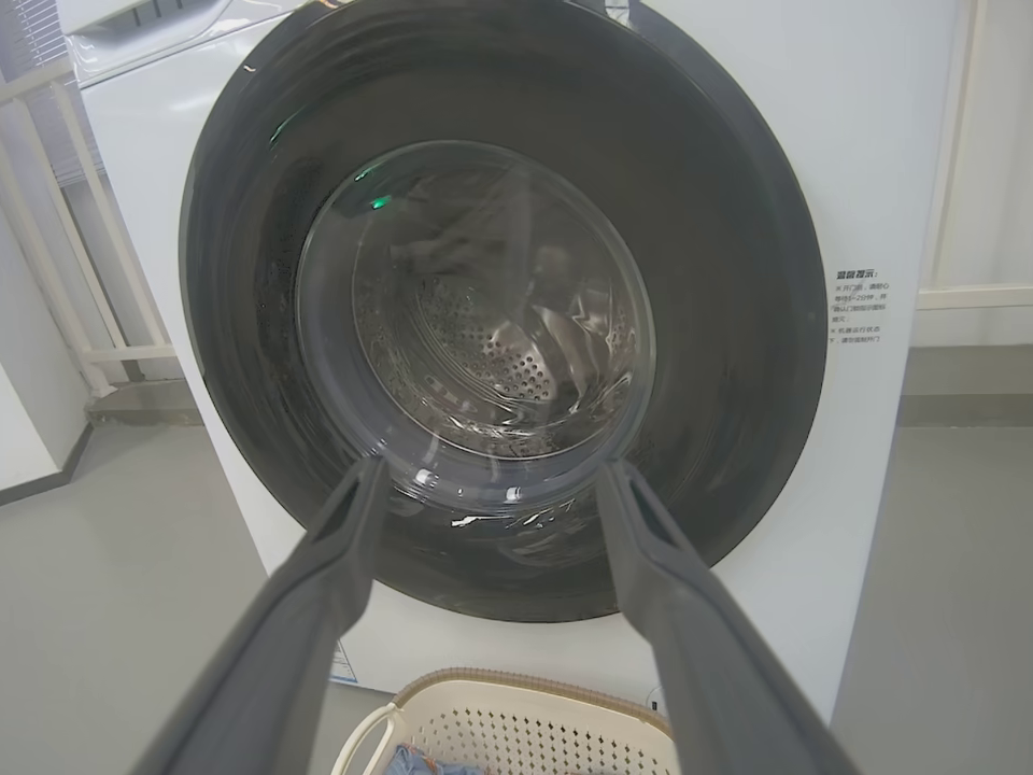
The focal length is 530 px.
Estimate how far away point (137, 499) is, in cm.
134.7
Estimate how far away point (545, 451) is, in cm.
47.4
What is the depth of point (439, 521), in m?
0.479
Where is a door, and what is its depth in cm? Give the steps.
Pixel: (242, 269)
Opposite edges: (184, 311), (825, 311)
Apparent size = 825 - 184 = 641 px
Physical size ≈ 46.8 cm
Depth = focal length * physical size / apparent size = 530 * 46.8 / 641 = 38.7 cm
